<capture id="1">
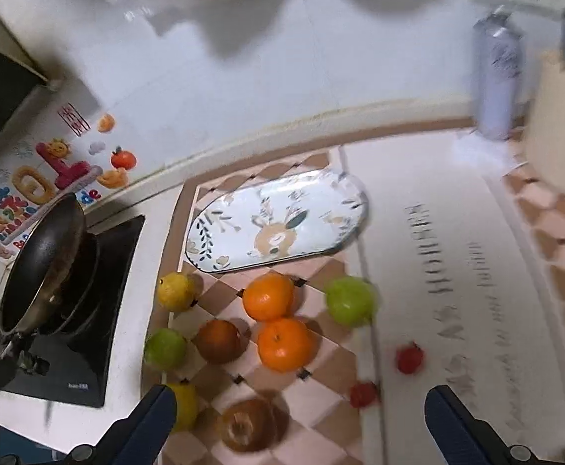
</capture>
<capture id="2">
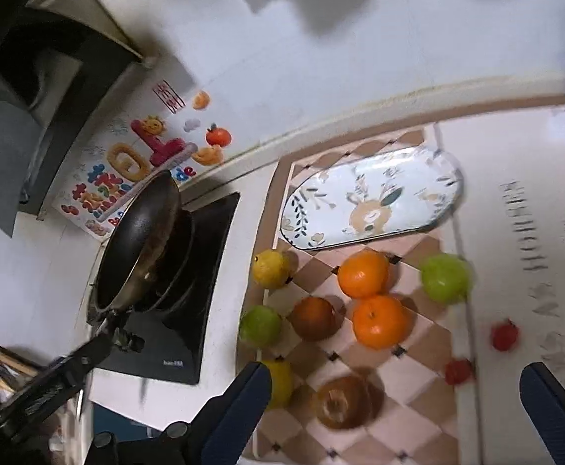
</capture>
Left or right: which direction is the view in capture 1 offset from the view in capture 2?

right

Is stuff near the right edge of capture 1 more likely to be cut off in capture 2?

yes

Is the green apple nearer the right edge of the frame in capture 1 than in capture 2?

no

